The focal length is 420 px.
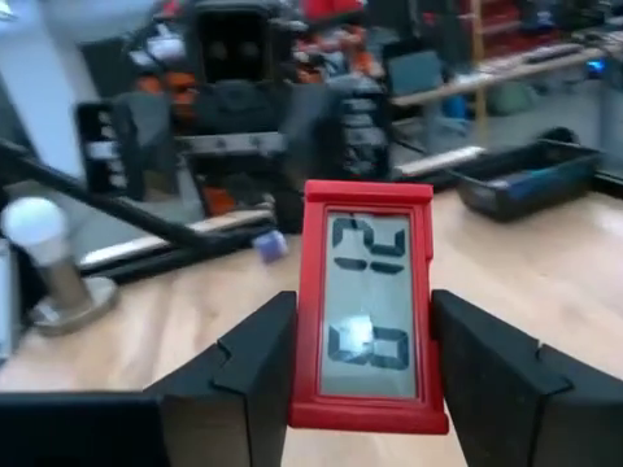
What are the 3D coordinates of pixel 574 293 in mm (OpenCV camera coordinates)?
(222, 51, 348)

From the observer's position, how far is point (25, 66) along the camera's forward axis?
13.096 feet

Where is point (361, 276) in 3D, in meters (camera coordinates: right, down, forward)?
(0.013, 0.011, 0.105)

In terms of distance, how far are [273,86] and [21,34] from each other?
4.80 metres

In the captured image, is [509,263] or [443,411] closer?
[443,411]

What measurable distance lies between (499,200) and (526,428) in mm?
458

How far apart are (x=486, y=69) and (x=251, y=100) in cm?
230.4

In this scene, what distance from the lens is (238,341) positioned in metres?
0.07

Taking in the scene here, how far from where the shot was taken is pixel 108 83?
3.82 meters

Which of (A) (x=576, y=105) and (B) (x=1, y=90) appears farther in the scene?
(B) (x=1, y=90)

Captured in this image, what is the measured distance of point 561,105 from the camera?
389.4cm

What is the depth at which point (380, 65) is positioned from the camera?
2061mm

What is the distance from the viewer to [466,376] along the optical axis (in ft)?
0.27

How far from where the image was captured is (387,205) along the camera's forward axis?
0.11 m

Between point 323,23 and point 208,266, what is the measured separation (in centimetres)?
176.5

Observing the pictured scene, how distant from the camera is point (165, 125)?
220mm

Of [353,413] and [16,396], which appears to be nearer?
[16,396]

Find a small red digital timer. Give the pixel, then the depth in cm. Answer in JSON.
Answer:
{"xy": [371, 305], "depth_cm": 10.2}
